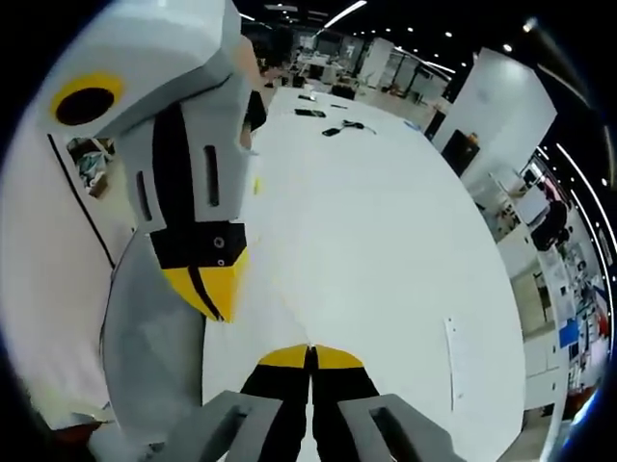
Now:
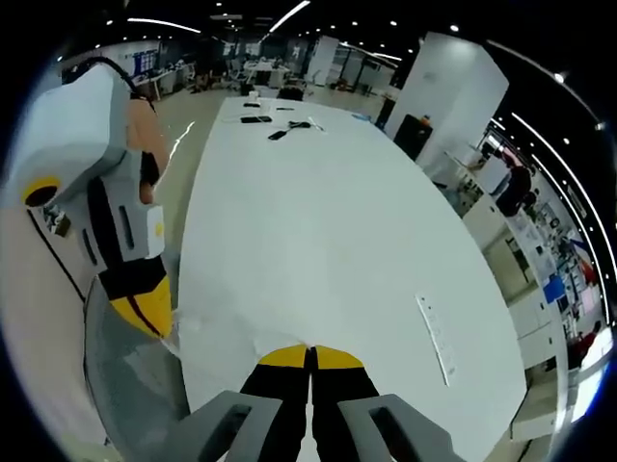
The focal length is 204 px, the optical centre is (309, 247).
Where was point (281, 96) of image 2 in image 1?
[334, 93]
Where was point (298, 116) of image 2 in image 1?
[351, 116]
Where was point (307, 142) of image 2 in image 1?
[357, 143]
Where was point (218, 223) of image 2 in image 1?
[263, 210]
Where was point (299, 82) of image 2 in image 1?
[352, 81]
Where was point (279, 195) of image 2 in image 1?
[327, 193]
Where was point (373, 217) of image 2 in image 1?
[416, 229]
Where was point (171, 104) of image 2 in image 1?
hidden
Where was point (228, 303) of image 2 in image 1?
[263, 292]
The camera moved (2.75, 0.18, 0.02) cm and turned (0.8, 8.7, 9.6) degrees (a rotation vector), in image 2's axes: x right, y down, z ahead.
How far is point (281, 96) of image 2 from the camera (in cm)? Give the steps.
Match in image 1: (334, 93)
Lens distortion: too large to triangulate
Estimated depth ≈ 339.3 cm
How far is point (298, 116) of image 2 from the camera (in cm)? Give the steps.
Match in image 1: (351, 116)
Lens distortion: too large to triangulate
Estimated depth ≈ 106.3 cm
